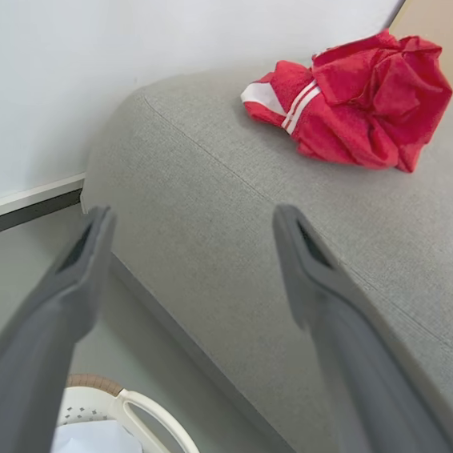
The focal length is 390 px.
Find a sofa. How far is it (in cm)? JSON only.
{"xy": [391, 256], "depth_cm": 38.9}
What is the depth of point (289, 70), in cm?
46.8
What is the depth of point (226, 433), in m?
0.533
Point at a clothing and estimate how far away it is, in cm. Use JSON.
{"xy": [359, 102], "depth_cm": 42.6}
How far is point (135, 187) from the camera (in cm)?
51.0
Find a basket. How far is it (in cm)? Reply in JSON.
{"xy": [119, 401], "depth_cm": 39.1}
